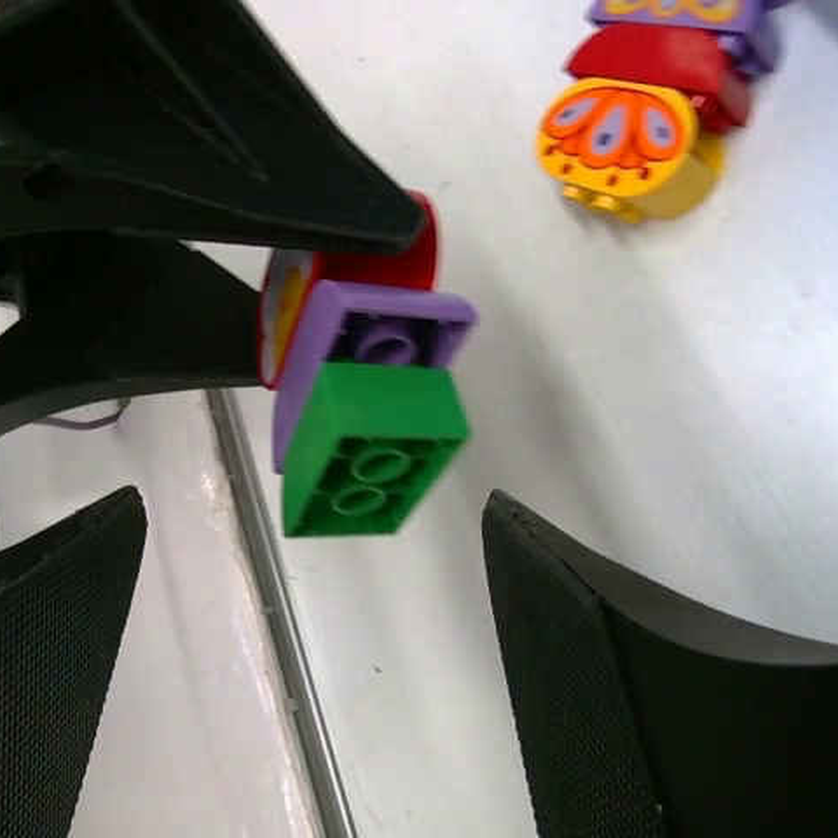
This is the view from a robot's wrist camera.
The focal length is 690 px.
Prompt: What's the forward offset of the orange block at [617, 137] from the fingertips along the tool axis, in centimetres? No need to be exact. Tell me briefly.
Response: About 15 cm, forward only.

Prompt: Follow the gripper's pointing line: does it get within 4 cm of the orange block at [617, 137]?
Response: No

